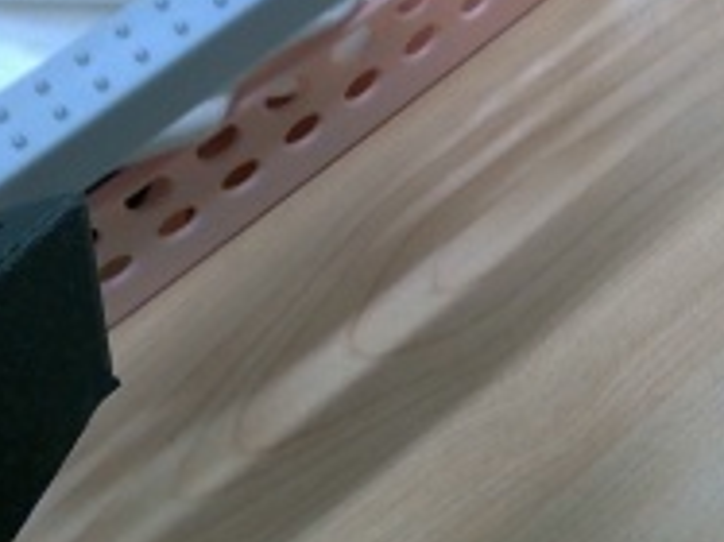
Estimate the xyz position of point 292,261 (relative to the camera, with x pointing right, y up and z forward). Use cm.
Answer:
(-1.5, 0.2, 18.4)

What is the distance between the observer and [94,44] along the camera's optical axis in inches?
4.18

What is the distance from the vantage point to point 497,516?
0.162 metres

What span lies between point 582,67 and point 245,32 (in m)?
0.102

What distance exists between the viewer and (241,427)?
6.91 inches

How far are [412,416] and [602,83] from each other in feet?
0.278

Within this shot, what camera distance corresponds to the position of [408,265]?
0.589ft

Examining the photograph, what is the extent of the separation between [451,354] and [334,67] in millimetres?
62

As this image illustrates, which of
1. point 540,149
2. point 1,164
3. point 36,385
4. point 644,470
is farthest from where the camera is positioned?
point 540,149

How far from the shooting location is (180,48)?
10.5cm

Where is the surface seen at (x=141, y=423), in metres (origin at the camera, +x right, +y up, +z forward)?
(-0.045, -0.031, 0.180)

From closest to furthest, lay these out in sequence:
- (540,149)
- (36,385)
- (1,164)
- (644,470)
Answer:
(36,385) → (1,164) → (644,470) → (540,149)

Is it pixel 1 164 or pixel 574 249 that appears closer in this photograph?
pixel 1 164

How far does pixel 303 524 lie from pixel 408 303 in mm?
48

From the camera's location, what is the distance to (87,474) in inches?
7.02

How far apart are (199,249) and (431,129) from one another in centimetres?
5.7

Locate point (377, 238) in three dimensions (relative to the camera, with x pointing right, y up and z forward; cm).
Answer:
(0.4, 0.7, 18.3)

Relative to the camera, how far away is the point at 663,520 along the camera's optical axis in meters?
0.156

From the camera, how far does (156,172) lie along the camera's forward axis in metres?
0.147

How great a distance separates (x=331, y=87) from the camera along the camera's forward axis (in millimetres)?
161

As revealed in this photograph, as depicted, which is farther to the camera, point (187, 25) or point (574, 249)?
point (574, 249)

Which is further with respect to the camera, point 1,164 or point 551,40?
point 551,40

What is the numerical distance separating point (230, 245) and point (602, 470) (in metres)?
0.091
